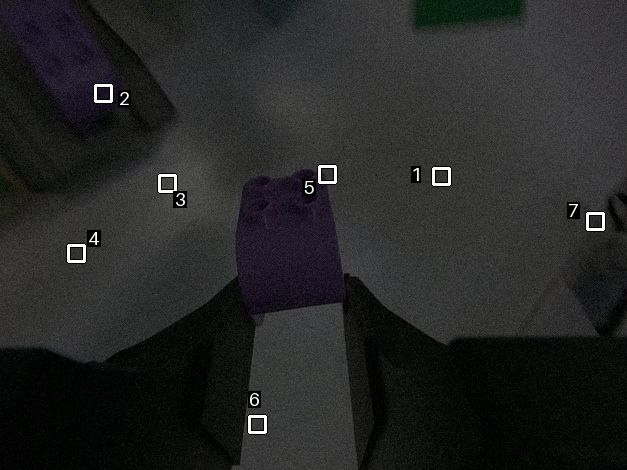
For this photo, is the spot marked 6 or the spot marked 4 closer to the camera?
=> The spot marked 4.
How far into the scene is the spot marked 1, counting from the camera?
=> Approx. 14.3 in.
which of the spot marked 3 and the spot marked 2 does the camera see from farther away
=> The spot marked 3.
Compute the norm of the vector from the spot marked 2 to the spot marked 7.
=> Approx. 20.8 in.
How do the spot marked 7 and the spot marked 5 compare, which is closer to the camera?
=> The spot marked 5.
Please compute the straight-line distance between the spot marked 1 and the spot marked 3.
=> Approx. 9.6 in.
